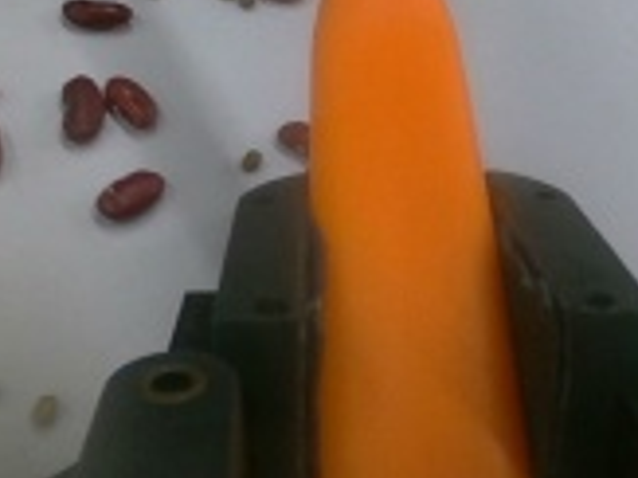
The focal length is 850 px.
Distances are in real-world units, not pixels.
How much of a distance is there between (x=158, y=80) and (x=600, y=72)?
118 millimetres

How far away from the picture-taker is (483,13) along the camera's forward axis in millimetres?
233

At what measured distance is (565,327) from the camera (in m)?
0.072

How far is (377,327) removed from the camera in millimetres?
82

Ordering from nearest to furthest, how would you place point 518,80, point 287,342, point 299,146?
point 287,342, point 299,146, point 518,80

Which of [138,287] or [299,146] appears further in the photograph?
[299,146]

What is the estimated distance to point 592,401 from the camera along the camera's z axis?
74 mm

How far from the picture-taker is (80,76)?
18.4cm

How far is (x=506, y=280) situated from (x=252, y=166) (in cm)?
10.4

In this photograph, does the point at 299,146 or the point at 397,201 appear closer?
the point at 397,201

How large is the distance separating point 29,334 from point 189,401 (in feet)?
0.313

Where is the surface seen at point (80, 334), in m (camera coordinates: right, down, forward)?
(-0.043, 0.017, 0.155)

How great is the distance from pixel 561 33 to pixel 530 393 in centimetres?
17.7

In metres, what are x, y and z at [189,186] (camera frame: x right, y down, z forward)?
(-0.027, -0.011, 0.179)

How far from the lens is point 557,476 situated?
7.6 cm

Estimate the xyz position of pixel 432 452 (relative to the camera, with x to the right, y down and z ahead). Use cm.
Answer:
(1.0, 1.9, 7.5)

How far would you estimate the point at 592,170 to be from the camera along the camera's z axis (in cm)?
20.5

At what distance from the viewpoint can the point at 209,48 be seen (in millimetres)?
204

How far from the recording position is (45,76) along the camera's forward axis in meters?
0.189

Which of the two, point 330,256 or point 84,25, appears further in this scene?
point 84,25

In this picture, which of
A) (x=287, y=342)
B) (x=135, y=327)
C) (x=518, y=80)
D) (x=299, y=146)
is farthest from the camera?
(x=518, y=80)

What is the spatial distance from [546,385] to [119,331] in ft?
0.325
